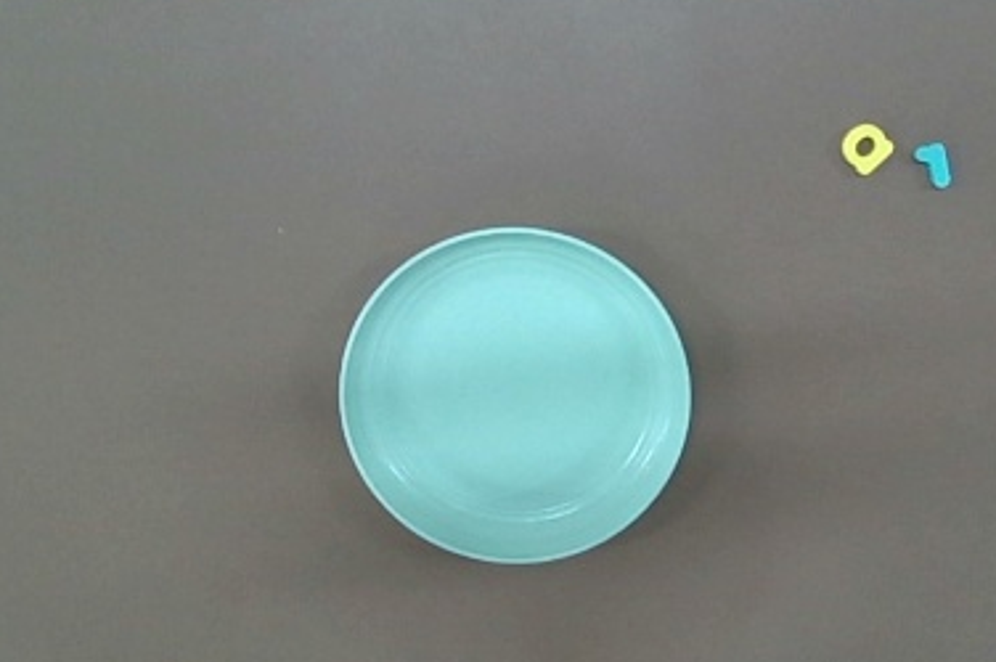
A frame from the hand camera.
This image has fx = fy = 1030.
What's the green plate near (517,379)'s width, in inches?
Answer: 7.8
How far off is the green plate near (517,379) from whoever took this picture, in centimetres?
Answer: 59.8
